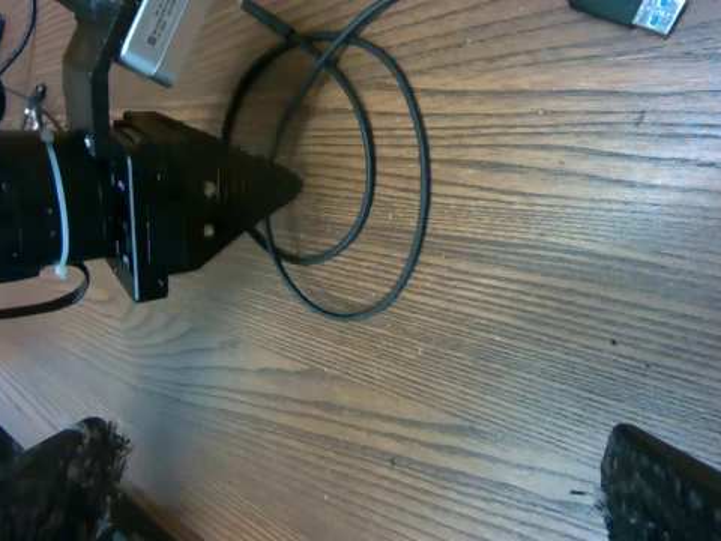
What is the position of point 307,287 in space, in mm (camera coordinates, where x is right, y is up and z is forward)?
(-32, -10, 292)

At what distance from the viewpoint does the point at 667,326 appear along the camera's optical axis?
179mm

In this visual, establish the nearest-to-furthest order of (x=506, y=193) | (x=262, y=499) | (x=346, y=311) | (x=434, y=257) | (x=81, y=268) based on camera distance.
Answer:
(x=506, y=193)
(x=434, y=257)
(x=346, y=311)
(x=81, y=268)
(x=262, y=499)

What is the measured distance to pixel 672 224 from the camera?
174 mm

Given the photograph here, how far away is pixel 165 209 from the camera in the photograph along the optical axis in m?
0.203

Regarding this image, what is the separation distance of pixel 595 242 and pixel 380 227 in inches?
4.12

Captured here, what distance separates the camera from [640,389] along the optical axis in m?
0.187

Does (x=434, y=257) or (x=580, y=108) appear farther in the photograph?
(x=434, y=257)

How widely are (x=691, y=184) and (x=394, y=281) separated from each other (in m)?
0.135

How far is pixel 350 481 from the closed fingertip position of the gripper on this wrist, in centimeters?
21.5

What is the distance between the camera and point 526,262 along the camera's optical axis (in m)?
0.209

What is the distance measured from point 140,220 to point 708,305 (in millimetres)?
216

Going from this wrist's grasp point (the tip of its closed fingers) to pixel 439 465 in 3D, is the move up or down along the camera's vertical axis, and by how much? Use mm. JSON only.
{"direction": "down", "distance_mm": 65}

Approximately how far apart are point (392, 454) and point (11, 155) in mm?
224

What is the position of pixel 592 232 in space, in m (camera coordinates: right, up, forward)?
(0.092, 0.015, 0.191)

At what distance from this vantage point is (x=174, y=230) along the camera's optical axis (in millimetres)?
210

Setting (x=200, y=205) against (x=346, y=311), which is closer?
(x=200, y=205)

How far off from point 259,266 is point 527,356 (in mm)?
178

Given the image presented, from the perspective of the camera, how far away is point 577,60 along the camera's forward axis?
0.613 feet

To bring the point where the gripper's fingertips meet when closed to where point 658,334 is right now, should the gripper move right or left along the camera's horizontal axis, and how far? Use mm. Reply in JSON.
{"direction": "right", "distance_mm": 111}

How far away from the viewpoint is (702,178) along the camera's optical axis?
16.6 cm

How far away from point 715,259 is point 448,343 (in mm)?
115

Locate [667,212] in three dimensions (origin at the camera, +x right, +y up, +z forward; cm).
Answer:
(11.2, 2.1, 17.4)

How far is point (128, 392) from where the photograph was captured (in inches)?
17.72

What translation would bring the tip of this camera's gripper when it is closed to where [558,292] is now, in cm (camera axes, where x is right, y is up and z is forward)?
(8.1, 2.5, 10.7)

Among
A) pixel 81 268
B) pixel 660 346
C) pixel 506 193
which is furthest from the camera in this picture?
pixel 81 268

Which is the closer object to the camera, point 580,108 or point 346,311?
point 580,108
